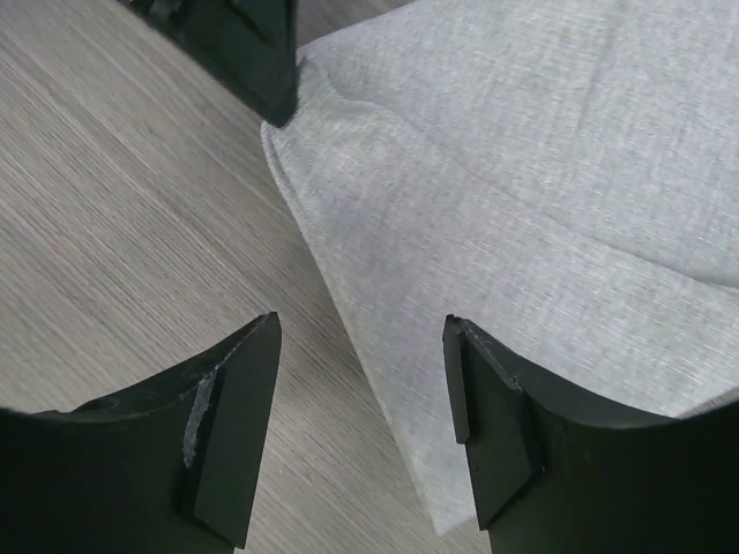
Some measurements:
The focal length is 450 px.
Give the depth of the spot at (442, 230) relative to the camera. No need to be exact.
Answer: approximately 0.22 m
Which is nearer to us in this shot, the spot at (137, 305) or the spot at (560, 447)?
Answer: the spot at (560, 447)
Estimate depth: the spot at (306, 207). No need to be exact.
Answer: approximately 0.23 m
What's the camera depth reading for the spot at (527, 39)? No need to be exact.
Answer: approximately 0.23 m
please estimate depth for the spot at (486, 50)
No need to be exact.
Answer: approximately 0.23 m
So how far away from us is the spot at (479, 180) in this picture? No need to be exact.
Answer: approximately 0.23 m
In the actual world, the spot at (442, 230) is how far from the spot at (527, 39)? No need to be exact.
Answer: approximately 0.11 m
